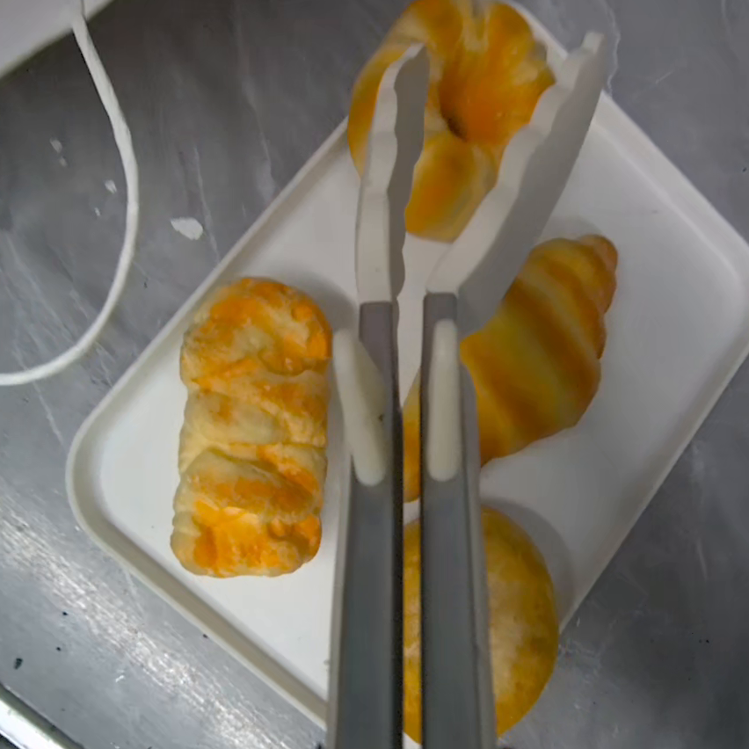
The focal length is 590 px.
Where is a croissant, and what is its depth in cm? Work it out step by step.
Position in the image: (535, 349)
Opposite edges: (514, 452), (550, 241)
Span in the image = sqrt((550 - 514)^2 + (452 - 241)^2) = 214 px
Actual span ≈ 9.0 cm
Depth = focal length * actual span / span in the image = 590 * 9.0 / 214 = 24.8 cm
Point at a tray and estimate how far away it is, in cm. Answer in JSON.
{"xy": [576, 485], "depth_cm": 29.5}
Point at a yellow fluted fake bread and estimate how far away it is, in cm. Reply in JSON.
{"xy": [518, 580], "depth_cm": 24.9}
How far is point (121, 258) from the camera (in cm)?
26.2
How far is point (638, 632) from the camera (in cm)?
30.3
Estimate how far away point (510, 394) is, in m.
0.246
